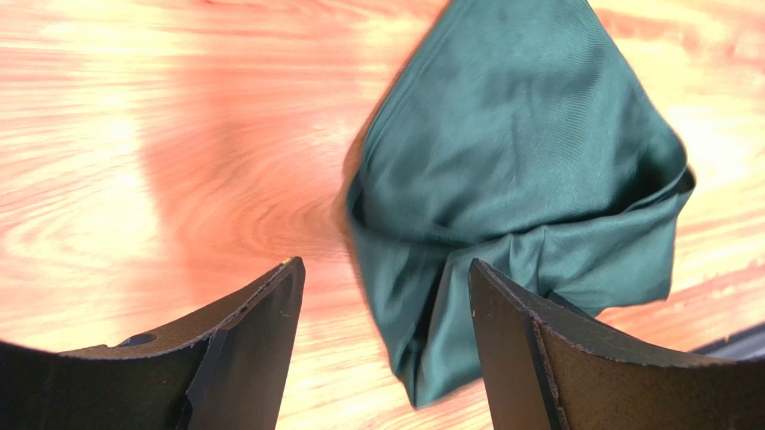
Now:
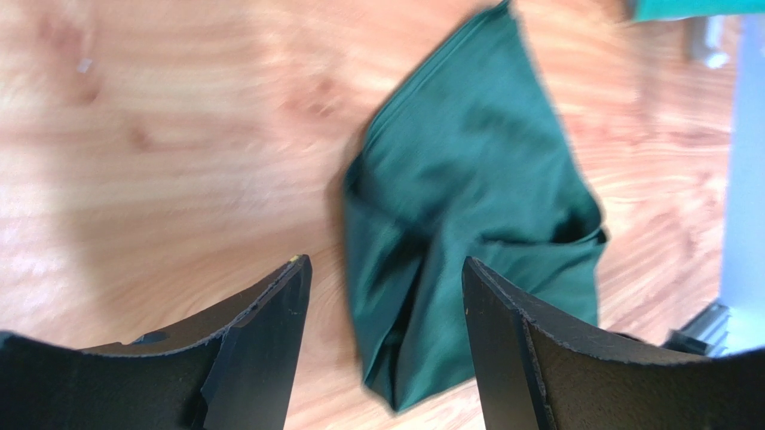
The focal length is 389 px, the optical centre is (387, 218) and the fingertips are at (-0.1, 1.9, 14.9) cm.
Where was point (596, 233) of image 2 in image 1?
[680, 179]
